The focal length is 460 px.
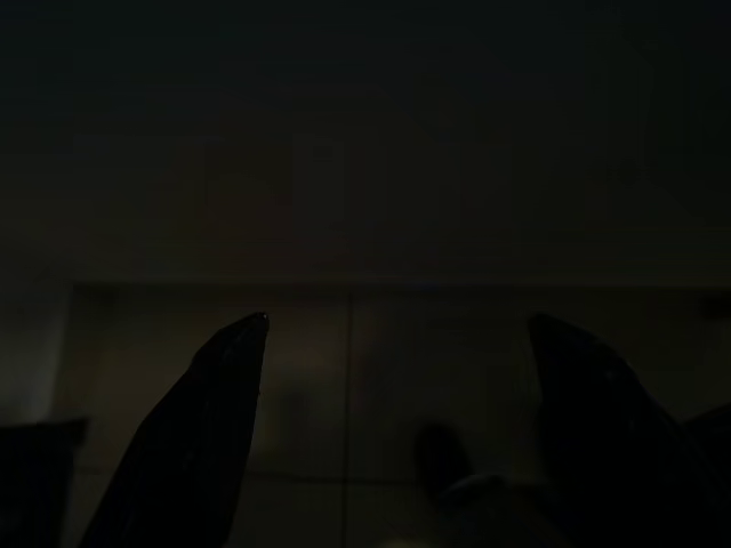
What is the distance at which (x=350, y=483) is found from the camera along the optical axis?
0.629 m

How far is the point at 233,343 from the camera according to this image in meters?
0.093

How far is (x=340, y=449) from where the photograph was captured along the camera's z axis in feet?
2.100

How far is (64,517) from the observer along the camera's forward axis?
0.619m

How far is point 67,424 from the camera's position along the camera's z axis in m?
0.617

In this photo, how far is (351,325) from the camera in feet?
2.235
